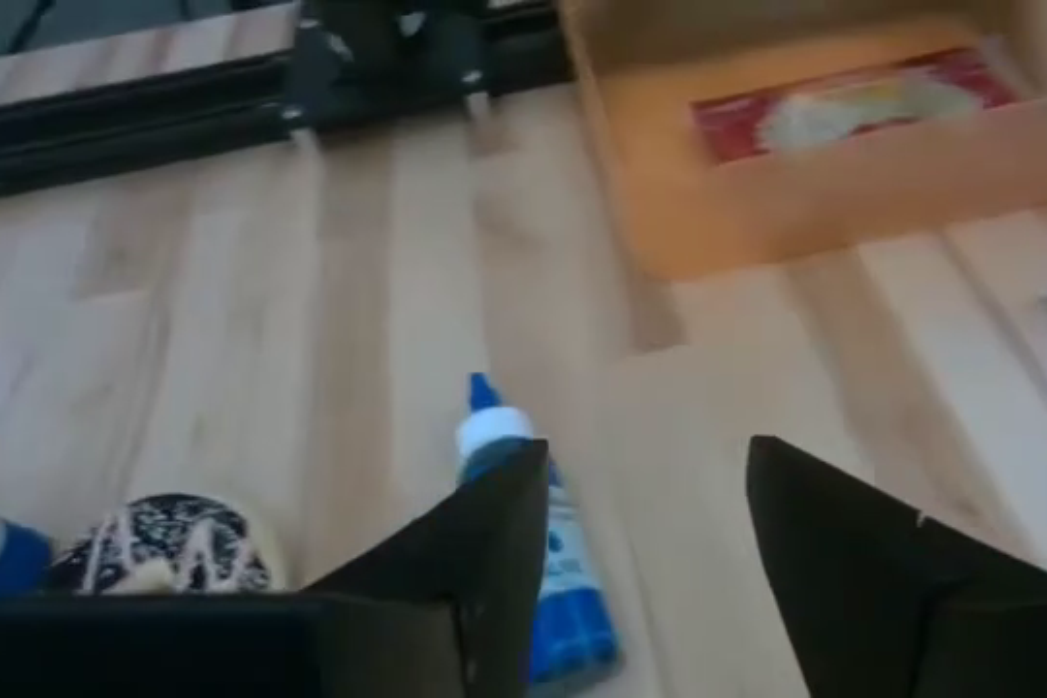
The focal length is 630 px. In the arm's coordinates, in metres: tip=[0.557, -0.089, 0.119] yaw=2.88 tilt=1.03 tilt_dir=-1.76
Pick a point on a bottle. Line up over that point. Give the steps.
Bottle: at (576, 652)
Where the gripper would land: (679, 646)
Gap right in the image ≈ -0.029 m
Gap up in the image ≈ -0.009 m
Image right, in the arm's axes = (cos(yaw), sin(yaw)) = (cos(2.88), sin(2.88)) = (-0.966, 0.259)
Image up, in the arm's axes = (-sin(yaw), cos(yaw)) = (-0.259, -0.966)
Move = gap right × image right + gap up × image up = -0.029 × (-0.966, 0.259) + (-0.009) × (-0.259, -0.966) = (0.030, 0.001) m
New position = tip + move = (0.557, -0.089) + (0.030, 0.001) = (0.587, -0.088) m
Distance to move = √(0.030² + 0.001²) = 0.030 m
Lined up to begin with (within 0.02 m)? 0.030 ≥ 0.02, so no
